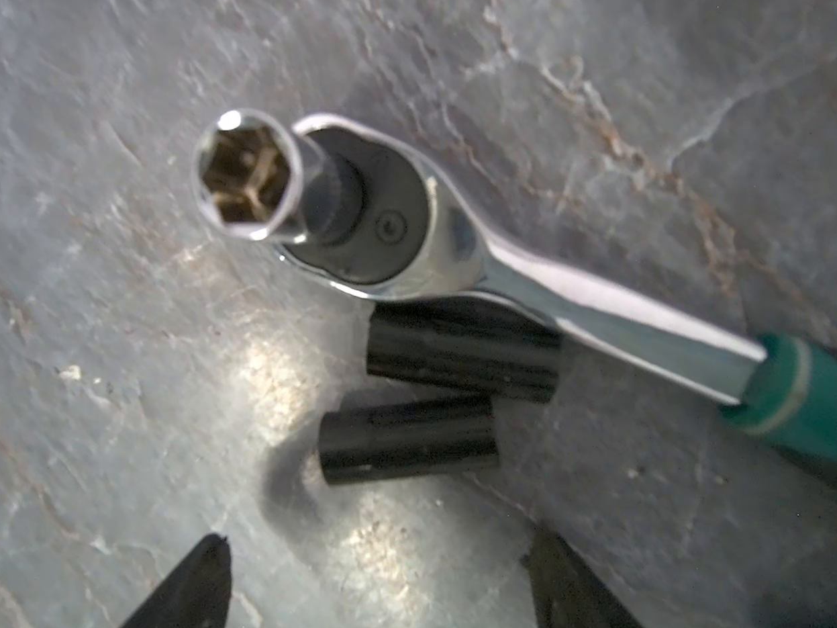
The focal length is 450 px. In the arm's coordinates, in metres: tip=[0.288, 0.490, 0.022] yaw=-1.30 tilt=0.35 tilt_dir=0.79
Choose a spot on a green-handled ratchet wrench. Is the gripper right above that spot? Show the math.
Green-handled ratchet wrench: at (425, 221)
Spot straight below the gripper: (381, 532)
Error right in the image ≈ 0.010 m
Error up in the image ≈ 0.065 m
Image right, in the arm's axes = (cos(yaw), sin(yaw)) = (cos(-1.30), sin(-1.30)) = (0.267, -0.964)
Image up, in the arm's axes = (-sin(yaw), cos(yaw)) = (0.964, 0.267)
Move = error right × image right + error up × image up = 0.010 × (0.267, -0.964) + 0.065 × (0.964, 0.267) = (0.065, 0.008) m
New position = tip + move = (0.288, 0.490) + (0.065, 0.008) = (0.353, 0.498) m
Distance to move = √(0.065² + 0.008²) = 0.065 m
Lined up (within 0.02 m)? 0.065 ≥ 0.02, so no
